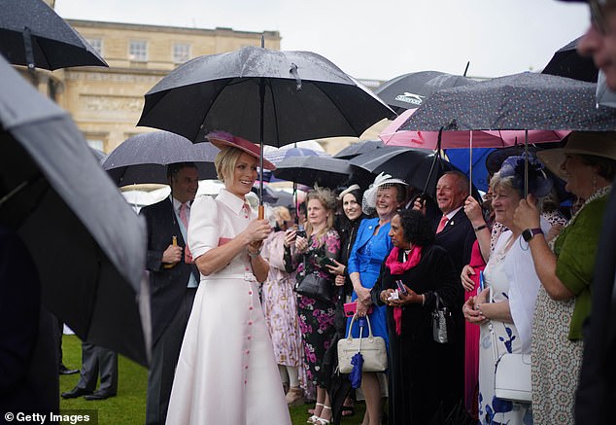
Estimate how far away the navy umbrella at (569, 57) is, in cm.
513.3
